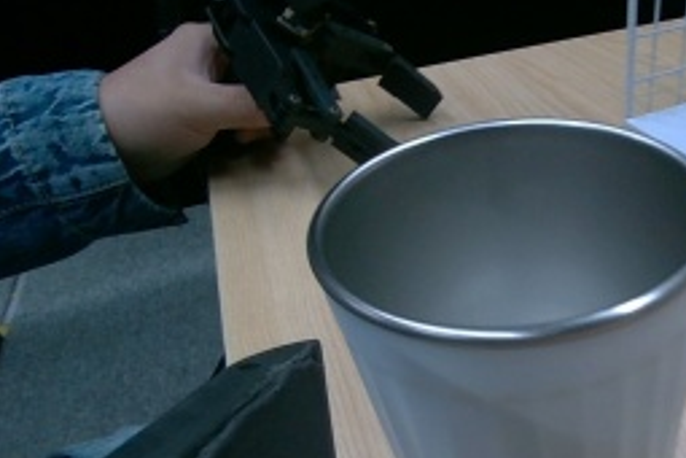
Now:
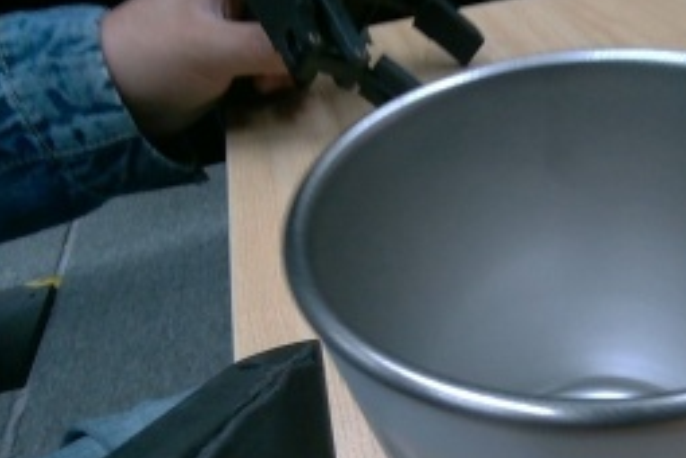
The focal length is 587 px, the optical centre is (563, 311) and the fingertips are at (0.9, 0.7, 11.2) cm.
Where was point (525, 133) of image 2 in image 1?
[474, 175]
